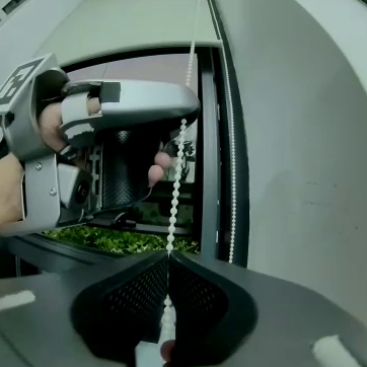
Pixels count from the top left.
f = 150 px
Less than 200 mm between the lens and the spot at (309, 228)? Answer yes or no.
yes
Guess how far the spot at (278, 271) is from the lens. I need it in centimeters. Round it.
Roughly 16 cm from the viewpoint.
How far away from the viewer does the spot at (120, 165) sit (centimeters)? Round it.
That's 13 cm.
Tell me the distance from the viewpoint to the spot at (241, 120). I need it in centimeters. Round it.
It's about 30 cm away.
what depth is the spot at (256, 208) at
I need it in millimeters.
It's 242 mm away.
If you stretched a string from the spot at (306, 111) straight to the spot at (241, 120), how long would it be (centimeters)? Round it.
approx 19 cm
